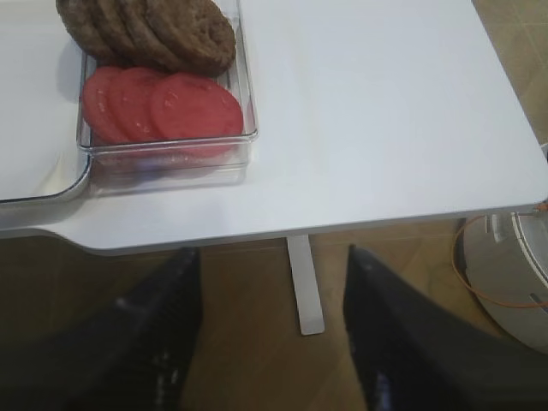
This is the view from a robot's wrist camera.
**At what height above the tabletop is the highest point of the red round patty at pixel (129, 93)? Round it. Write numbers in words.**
Five centimetres

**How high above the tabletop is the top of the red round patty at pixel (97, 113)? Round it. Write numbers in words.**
Six centimetres

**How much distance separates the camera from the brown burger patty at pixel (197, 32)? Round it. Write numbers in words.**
Thirty-seven centimetres

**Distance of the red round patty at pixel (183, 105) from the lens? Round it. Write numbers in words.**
Thirty-five centimetres

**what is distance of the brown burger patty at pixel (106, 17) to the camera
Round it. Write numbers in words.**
Thirty-four centimetres

